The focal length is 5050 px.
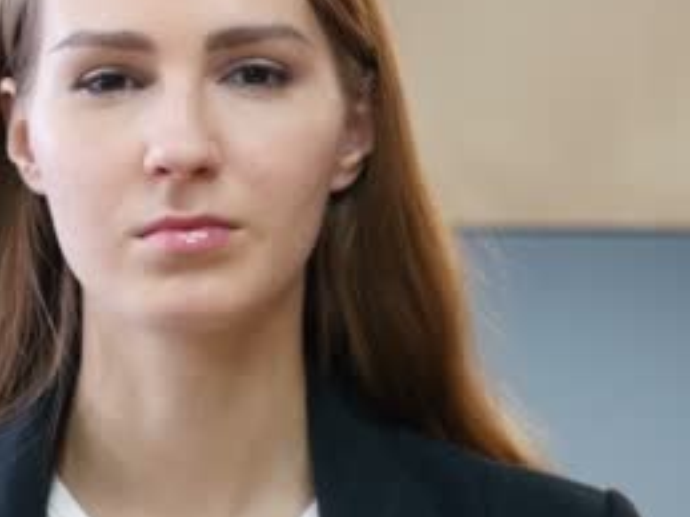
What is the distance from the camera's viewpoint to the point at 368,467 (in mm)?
3434

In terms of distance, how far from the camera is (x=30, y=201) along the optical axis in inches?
141

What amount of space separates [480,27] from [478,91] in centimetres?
14

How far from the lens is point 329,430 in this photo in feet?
11.3

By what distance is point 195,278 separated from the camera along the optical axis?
3.24 m

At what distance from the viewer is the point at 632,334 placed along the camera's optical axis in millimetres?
5023

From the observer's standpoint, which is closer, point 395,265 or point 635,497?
point 395,265

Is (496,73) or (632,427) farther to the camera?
(496,73)

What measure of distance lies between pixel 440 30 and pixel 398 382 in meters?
7.27

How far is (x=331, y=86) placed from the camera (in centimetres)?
335

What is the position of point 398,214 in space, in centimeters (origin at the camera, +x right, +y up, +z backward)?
(4, 3, -356)

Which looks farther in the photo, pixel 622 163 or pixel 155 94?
pixel 622 163

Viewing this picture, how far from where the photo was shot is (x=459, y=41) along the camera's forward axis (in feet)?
35.5

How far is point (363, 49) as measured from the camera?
11.2 ft

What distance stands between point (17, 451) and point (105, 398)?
0.23ft

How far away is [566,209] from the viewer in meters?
10.6

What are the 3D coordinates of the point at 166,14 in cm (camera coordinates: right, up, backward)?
(-11, 16, -325)

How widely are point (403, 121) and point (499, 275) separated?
154 centimetres

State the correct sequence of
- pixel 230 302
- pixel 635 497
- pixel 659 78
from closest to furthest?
pixel 230 302, pixel 635 497, pixel 659 78

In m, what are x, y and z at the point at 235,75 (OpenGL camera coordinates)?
(-0.07, 0.12, -3.28)

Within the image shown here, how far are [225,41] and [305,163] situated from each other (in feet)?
0.33

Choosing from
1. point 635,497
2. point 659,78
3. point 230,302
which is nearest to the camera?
point 230,302

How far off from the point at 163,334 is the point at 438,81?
751 cm
